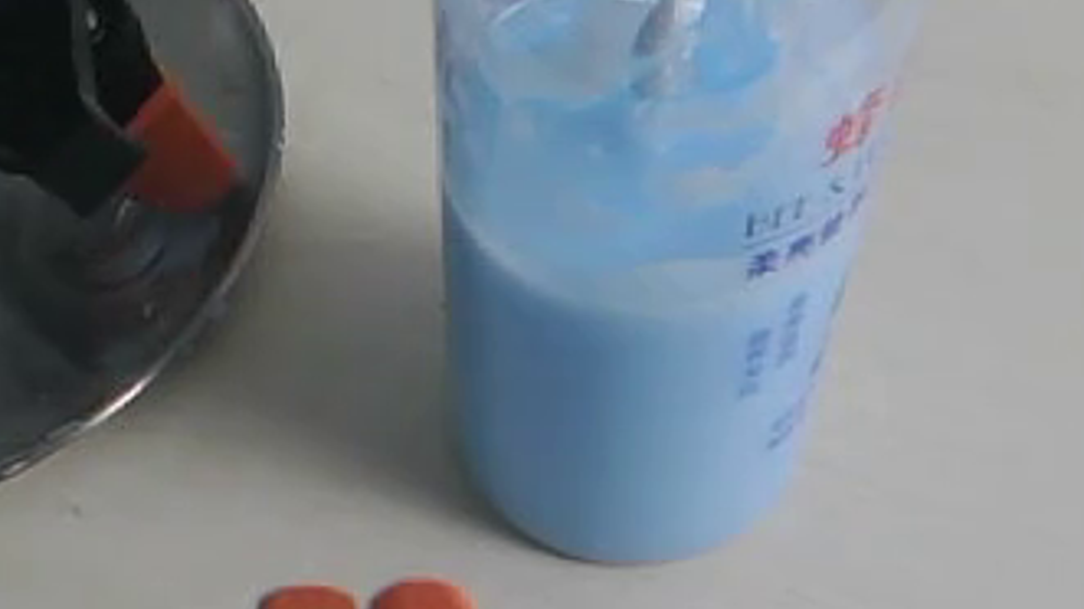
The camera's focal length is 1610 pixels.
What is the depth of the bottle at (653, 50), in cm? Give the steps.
Real size ≈ 8.0 cm
Endpoints: (437, 50), (902, 50)
Size in pixels = 902 - 437 = 465 px
Depth = focal length × real size / size in pixels = 1610 × 8.0 / 465 = 27.7 cm
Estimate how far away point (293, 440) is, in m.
0.42
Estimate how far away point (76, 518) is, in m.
0.41
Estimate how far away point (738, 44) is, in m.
0.26
